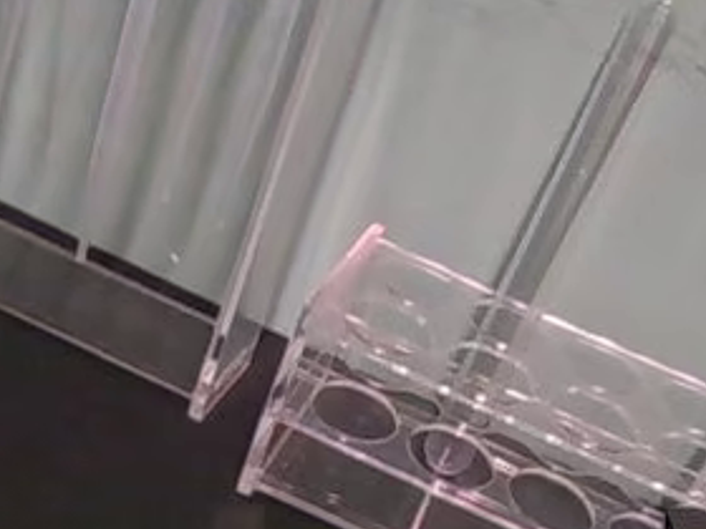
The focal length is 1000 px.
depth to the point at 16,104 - 41.8cm
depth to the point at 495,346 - 36.9cm
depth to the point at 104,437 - 33.0cm
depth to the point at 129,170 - 41.1cm
